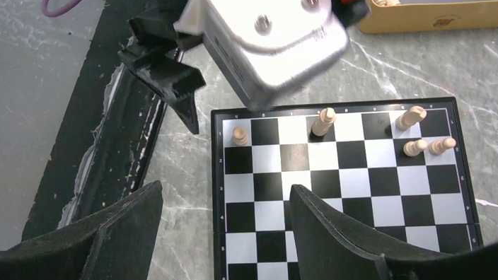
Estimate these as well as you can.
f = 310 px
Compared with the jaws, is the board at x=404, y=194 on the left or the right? right
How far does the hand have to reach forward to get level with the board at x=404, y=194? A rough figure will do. 10 cm
